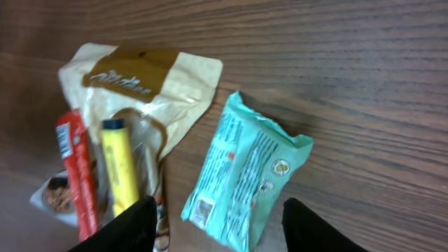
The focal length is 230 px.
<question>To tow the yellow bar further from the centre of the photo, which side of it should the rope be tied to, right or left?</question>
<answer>left</answer>
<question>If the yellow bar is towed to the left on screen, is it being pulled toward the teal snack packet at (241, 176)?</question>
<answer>no</answer>
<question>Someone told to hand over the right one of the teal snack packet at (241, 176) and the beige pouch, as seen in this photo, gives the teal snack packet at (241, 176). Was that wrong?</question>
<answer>no</answer>
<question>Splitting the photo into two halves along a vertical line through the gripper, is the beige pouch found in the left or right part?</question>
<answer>left</answer>
